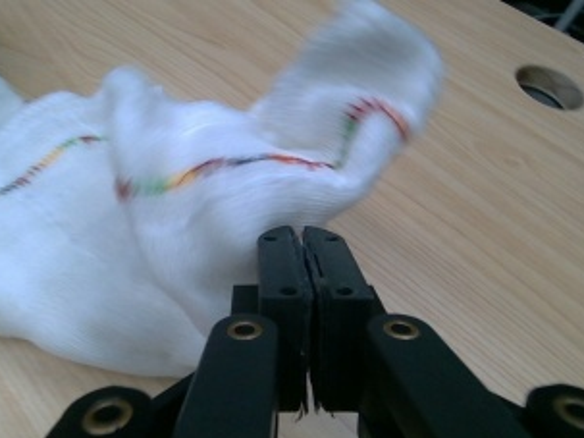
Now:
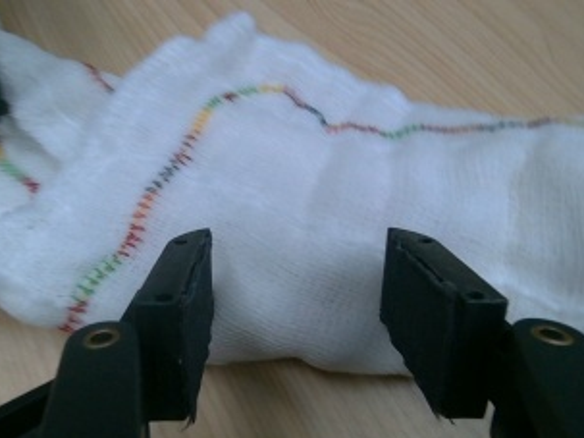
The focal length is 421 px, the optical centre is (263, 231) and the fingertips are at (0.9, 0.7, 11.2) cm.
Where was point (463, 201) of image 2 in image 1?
[137, 226]
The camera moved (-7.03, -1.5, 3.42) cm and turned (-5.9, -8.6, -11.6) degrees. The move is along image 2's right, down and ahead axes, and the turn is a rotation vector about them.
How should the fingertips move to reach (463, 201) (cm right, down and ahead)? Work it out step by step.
In image 1: (137, 226)
Lens distortion: small
Without the rotation = (137, 226) rotated by (5.9, 8.6, 11.6) degrees = (210, 165)
Parallax in x = 210 − 463 = -253 px
Pixels from centre = 210 − 263 = -53 px
Depth = (focal length × move right − pixels from centre × move ahead) ÷ parallax = (421 × (-7.03) − (-53) × 3.42) ÷ (-253) = (-2959.63 − (-181.26)) ÷ (-253) = -2778.37 ÷ (-253) = 11.0 cm
Right of the camera = (x − centre x) × depth ÷ focal length = (463 − 263) × 11.0 ÷ 421 = 5.2 cm
Down from the camera = (y − centre y) × depth ÷ focal length = (201 − 231) × 11.0 ÷ 421 = -0.8 cm
From the fingertips = (right, down, depth) − fingertips = (5.2, -0.8, 11.0) − (0.9, 0.7, 11.2) = (4.3, -1.5, -0.2) cm
Between the fingers? maybe
